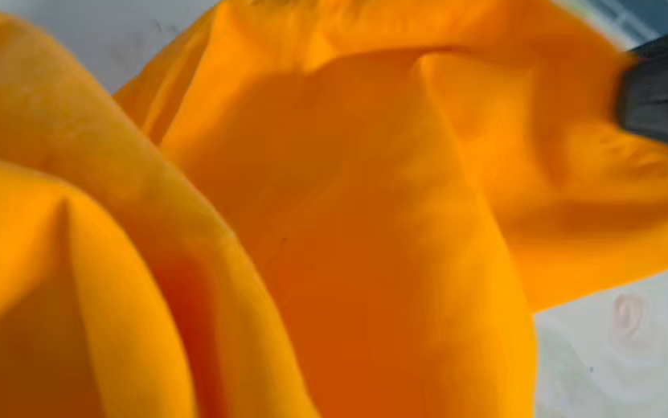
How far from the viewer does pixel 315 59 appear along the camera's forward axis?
16.2 cm

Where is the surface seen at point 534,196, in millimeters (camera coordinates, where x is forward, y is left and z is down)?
(152, -49, -4)

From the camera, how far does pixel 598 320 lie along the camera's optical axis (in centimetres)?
46.6

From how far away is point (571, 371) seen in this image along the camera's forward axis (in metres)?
0.444

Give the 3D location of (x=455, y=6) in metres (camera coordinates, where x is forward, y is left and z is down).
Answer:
(0.151, -0.031, -0.051)

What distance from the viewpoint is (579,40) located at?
146 millimetres

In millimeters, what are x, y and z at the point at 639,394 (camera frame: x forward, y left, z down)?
(462, -212, 120)

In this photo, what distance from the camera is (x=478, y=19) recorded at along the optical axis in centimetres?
15.2

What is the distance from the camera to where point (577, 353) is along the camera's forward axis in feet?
1.477

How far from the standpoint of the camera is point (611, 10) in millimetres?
589

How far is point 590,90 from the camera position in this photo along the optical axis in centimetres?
14.5

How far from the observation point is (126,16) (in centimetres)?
37.1
